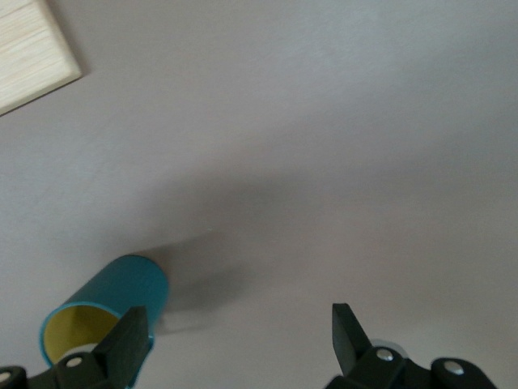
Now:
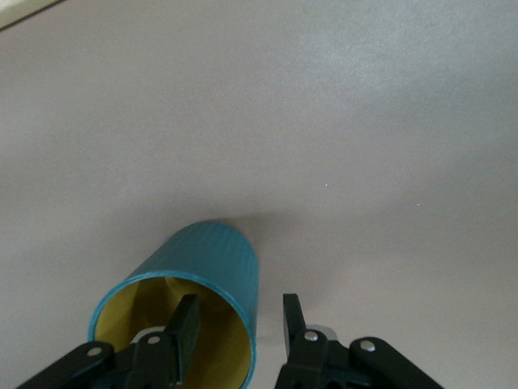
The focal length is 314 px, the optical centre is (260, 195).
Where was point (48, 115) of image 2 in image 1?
[11, 185]
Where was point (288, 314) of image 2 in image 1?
on the gripper
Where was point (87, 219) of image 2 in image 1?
[45, 255]
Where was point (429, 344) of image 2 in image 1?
[292, 334]
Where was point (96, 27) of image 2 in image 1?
[41, 125]
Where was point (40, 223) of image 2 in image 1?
[11, 259]
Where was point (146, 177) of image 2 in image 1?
[84, 226]
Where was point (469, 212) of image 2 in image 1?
[310, 245]
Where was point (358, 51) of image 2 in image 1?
[223, 139]
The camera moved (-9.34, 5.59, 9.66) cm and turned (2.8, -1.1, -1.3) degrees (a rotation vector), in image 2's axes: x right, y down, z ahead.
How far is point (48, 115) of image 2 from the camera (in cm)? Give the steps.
In image 1: (11, 185)
Lens distortion: small
Without the rotation = (11, 185) rotated by (-2.8, 1.1, 1.3) degrees = (21, 195)
Parallax in y = 195 − 115 = 80 px
Pixels from centre = 195 − 195 = 0 px
Depth = (focal length × move down − pixels from centre × move ahead) / parallax = (314 × 5.59 − 0 × 9.66) / 80 = (1755.26 − 0) / 80 = 1755.26 / 80 = 21.9 cm
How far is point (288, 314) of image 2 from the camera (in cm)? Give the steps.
In image 1: it moves with the camera, so can't triangulate
Depth ≈ 13.6 cm
